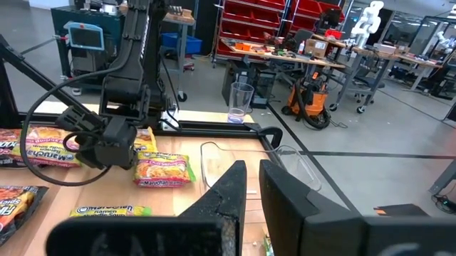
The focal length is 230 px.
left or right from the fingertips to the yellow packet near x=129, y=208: Left
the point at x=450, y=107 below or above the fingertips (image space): Above
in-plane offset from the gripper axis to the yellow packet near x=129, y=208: 20 cm left / 24 cm down
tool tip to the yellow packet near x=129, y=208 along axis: 26 cm
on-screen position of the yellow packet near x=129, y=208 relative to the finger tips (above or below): Below
